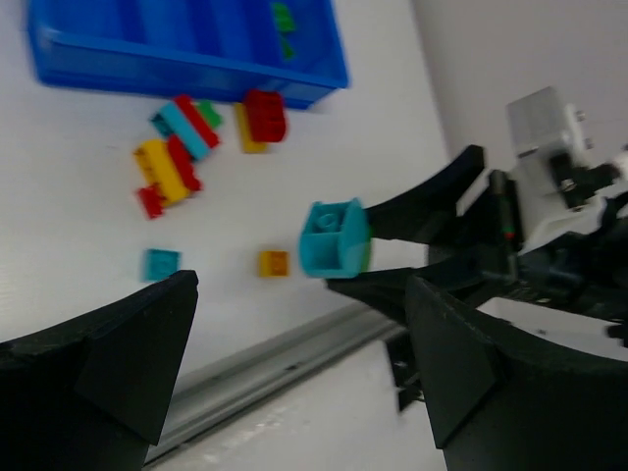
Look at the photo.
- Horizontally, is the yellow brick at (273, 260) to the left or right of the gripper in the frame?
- Left
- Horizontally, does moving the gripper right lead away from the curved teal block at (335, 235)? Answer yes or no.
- No
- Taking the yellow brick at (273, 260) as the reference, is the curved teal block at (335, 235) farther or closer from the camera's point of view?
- Closer
